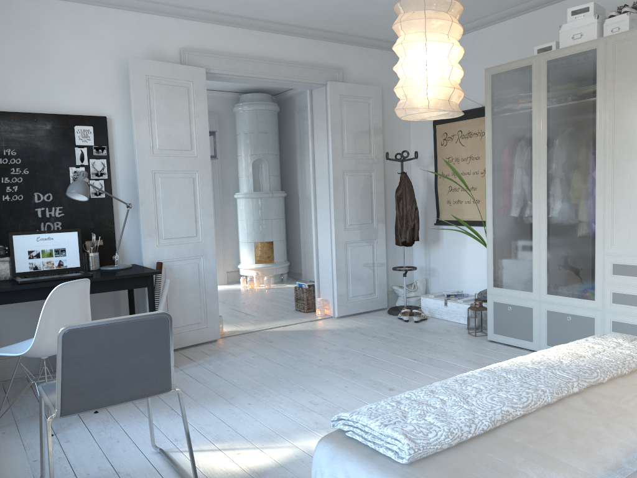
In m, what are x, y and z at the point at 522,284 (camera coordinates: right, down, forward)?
(2.37, 0.41, 6.40)

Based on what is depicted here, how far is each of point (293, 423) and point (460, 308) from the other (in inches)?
104

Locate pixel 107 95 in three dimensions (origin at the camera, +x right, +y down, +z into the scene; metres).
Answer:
(-1.65, -1.20, 4.30)

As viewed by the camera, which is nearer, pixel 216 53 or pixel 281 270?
pixel 216 53

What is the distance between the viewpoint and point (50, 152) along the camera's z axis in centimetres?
404

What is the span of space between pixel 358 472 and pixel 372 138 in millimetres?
4621

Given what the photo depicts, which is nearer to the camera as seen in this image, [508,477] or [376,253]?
[508,477]

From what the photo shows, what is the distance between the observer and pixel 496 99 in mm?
6989

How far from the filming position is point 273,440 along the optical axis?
2.81 metres

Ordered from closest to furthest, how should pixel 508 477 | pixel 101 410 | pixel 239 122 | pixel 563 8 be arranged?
pixel 508 477 < pixel 101 410 < pixel 563 8 < pixel 239 122

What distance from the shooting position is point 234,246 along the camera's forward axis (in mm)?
8302

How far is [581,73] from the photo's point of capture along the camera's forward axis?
6.16 meters

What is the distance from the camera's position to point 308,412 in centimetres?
316

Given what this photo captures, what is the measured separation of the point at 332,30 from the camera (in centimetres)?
532

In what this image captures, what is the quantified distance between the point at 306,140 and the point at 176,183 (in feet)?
12.0

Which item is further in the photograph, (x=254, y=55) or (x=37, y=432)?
(x=254, y=55)

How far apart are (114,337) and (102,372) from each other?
15 centimetres

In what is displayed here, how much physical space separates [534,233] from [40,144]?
367 cm

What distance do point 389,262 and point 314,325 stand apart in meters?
1.23

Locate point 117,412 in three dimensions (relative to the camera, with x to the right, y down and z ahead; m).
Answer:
(-1.19, 0.97, 3.26)

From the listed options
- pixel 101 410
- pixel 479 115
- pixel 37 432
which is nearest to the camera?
pixel 37 432

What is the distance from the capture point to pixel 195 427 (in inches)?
118

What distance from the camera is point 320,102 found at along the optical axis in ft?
18.1
